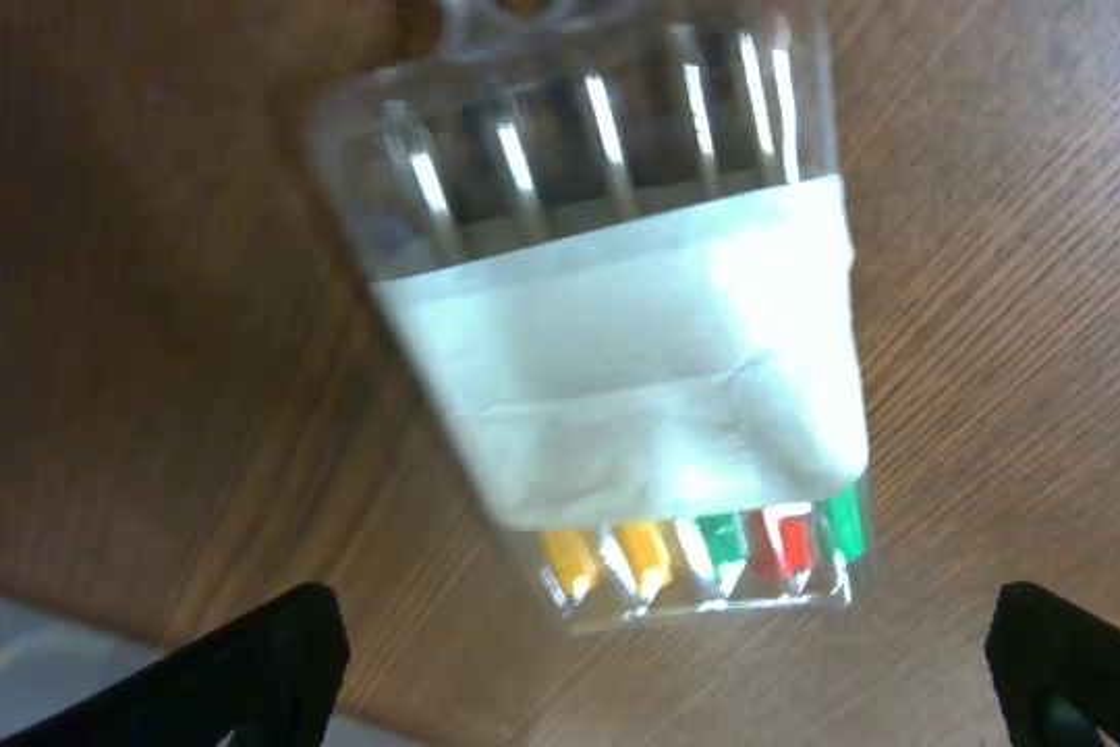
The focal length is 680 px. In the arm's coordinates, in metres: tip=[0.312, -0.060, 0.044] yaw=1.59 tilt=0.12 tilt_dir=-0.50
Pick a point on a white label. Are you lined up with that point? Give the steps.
White label: pixel (631, 353)
Where the gripper would land: (664, 489)
Gap right in the picture ≈ -0.005 m
Gap up in the picture ≈ 0.028 m
Picture right, in the arm's axes = (cos(yaw), sin(yaw)) = (cos(1.59), sin(1.59)) = (-0.019, 1.000)
Picture up, in the arm's axes = (-sin(yaw), cos(yaw)) = (-1.000, -0.019)
Move = gap right × picture right + gap up × picture up = -0.005 × (-0.019, 1.000) + 0.028 × (-1.000, -0.019) = (-0.028, -0.006) m
Target = tip + move = (0.312, -0.060) + (-0.028, -0.006) = (0.284, -0.066) m
Distance to move = √((-0.028)² + (-0.006)²) = 0.029 m
Lined up (within 0.02 m)? 0.029 ≥ 0.02, so no
